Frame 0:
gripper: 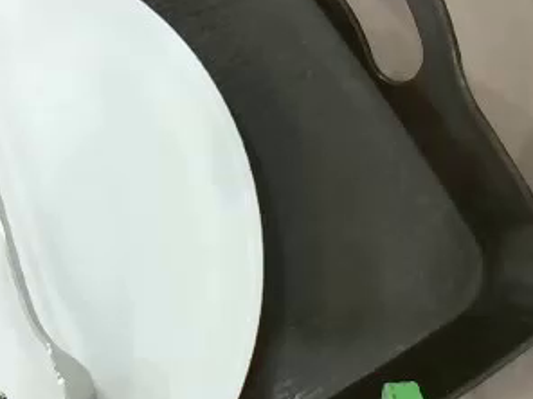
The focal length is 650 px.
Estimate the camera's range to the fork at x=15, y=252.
22.0cm

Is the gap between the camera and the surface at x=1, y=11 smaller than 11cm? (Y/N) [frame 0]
N

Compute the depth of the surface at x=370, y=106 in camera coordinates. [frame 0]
24.4cm

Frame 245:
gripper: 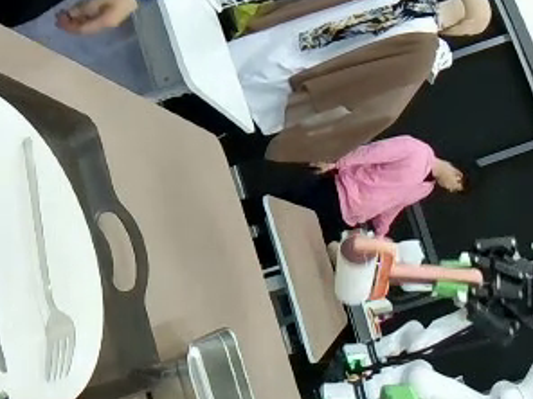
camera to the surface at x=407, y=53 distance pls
212.5cm

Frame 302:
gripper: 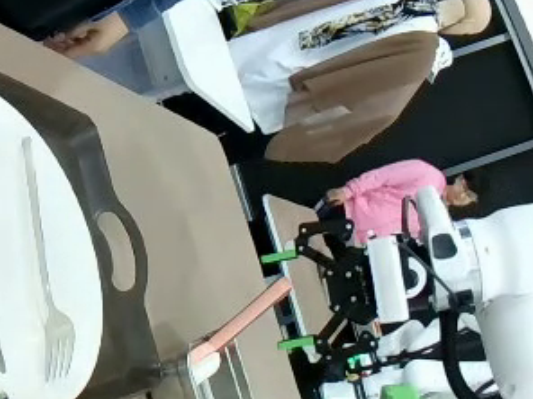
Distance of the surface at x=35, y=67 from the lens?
62.2cm

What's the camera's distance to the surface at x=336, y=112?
211.6cm

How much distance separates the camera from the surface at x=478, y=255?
62.1cm

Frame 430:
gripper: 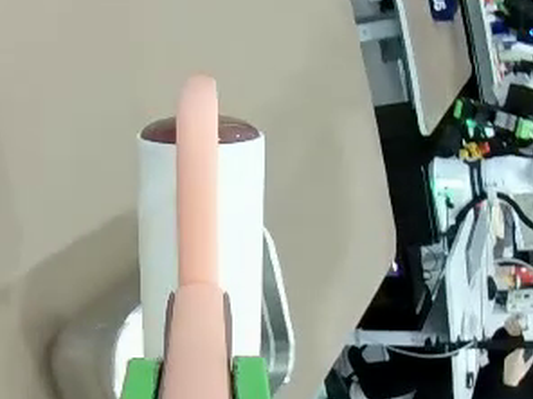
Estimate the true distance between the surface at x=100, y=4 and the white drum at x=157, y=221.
23.7cm

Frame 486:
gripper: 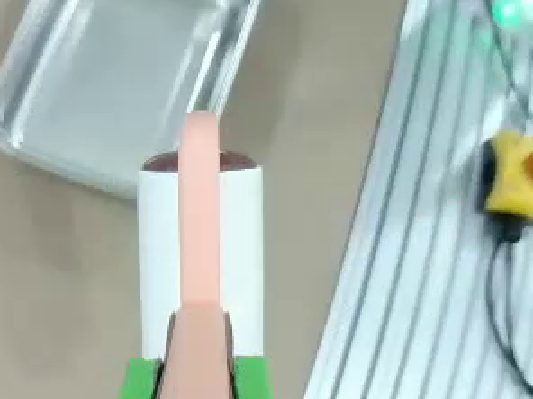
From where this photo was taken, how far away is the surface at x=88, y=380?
37.2cm

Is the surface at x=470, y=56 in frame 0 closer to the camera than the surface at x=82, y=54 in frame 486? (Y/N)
Y

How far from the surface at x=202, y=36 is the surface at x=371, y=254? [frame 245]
101.7cm

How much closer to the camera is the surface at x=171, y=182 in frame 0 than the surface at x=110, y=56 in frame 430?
16.9cm

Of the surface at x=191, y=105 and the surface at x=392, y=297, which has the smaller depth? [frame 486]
the surface at x=191, y=105

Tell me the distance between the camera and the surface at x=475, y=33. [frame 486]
71.2cm

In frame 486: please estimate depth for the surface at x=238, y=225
19.5cm

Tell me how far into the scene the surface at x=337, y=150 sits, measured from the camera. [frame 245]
215.0cm

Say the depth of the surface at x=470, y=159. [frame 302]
491.8cm

